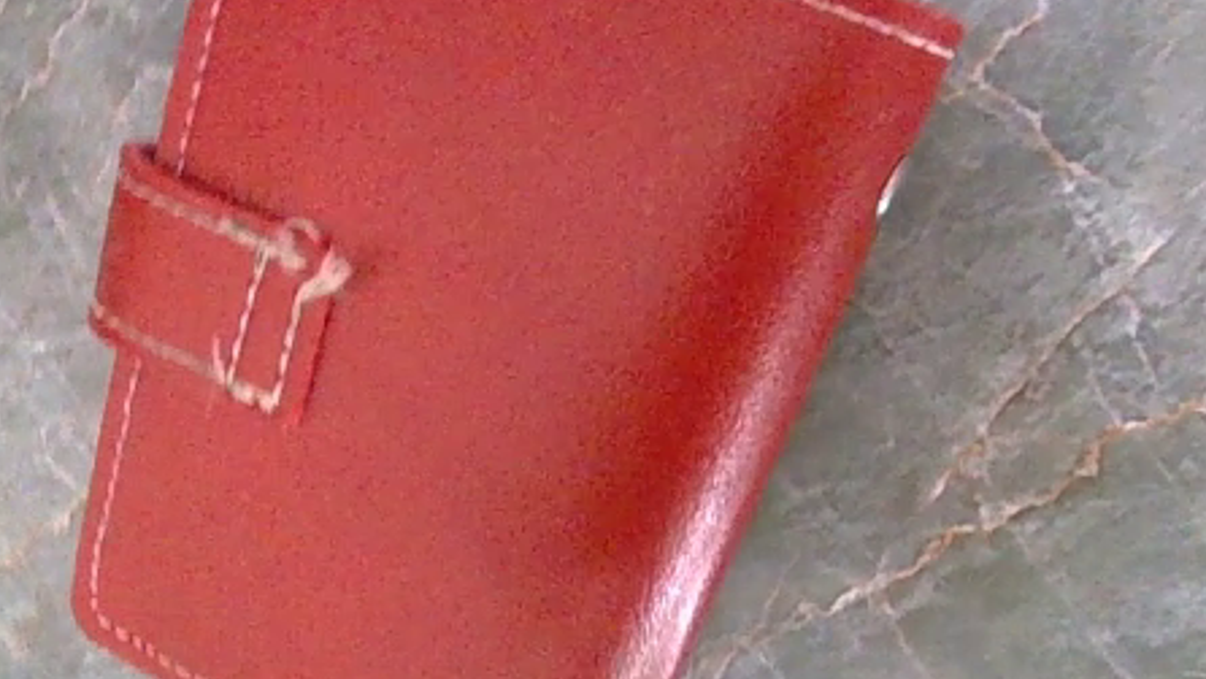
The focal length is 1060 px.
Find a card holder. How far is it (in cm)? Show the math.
Position in the image: (485, 342)
Endpoints: (108, 221), (772, 460)
Size in pixels = √((772 − 108)² + (460 − 221)²) = 706 px
Physical size ≈ 8.0 cm
Depth = focal length × physical size / size in pixels = 1060 × 8.0 / 706 = 12.0 cm
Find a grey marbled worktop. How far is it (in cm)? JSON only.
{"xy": [1158, 150], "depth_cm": 10.1}
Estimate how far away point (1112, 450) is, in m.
0.109
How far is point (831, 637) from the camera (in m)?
0.123
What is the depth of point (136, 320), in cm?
12.1
